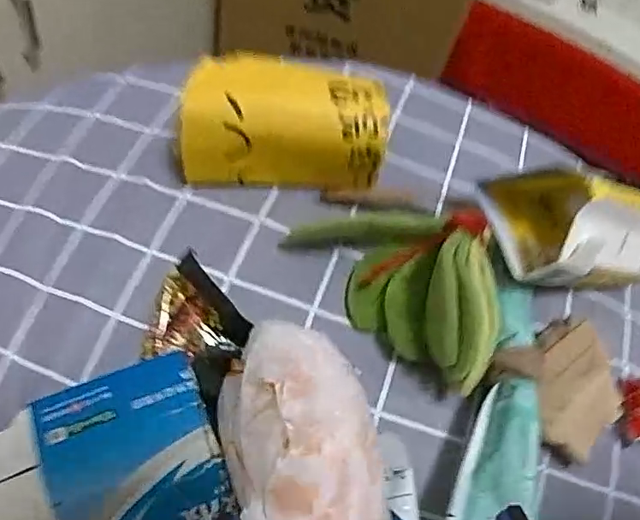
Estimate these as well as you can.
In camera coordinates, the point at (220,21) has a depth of 39 in.
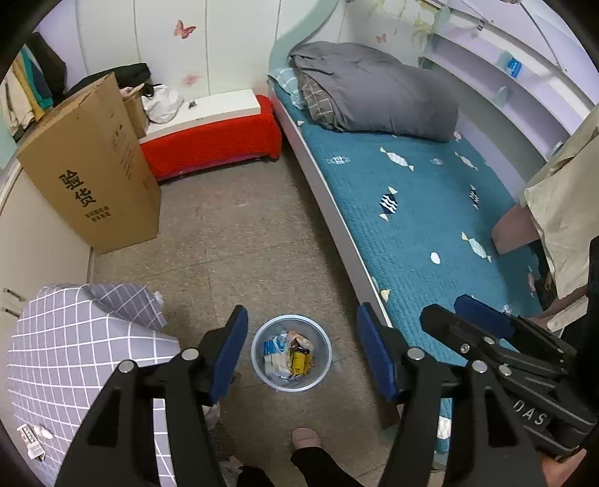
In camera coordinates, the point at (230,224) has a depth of 45 in.
